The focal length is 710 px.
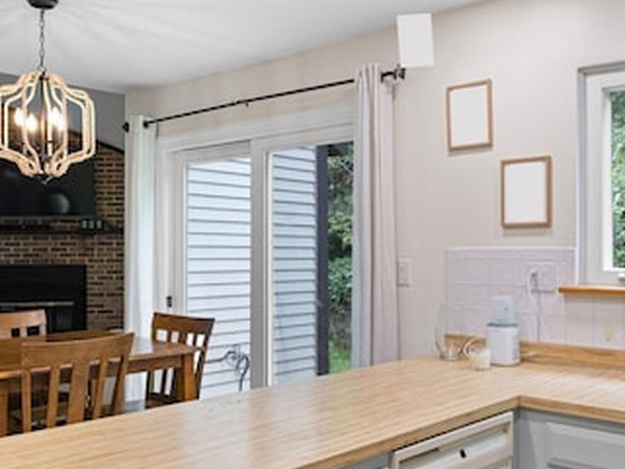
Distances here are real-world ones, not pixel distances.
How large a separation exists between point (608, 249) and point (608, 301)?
8.7 inches

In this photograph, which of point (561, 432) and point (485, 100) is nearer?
point (561, 432)

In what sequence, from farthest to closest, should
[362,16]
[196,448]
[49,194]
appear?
[49,194], [362,16], [196,448]

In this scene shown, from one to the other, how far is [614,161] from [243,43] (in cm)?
196

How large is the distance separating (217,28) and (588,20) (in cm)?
171

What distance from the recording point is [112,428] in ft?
5.67

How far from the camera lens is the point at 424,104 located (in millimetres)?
3231

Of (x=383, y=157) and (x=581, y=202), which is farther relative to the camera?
(x=383, y=157)

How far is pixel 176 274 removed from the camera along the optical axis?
15.7 ft

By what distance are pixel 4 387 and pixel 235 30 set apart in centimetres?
197

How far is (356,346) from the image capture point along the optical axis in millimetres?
3419

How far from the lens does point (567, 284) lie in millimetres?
2723

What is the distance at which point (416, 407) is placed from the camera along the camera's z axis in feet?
6.52

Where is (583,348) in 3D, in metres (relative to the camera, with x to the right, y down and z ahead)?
(1.03, 0.44, 2.66)

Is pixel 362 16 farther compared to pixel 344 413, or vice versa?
pixel 362 16

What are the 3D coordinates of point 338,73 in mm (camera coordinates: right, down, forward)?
(135, -822, 3657)

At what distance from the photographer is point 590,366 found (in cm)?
263

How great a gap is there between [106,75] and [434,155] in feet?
7.76

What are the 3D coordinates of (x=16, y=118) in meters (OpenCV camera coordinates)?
(-1.37, -0.53, 3.29)

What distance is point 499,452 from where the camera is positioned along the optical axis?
6.77 feet

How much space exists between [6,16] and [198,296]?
6.80ft

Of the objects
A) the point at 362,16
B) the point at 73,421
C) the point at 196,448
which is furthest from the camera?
the point at 362,16

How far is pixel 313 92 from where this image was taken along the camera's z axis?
12.4 feet
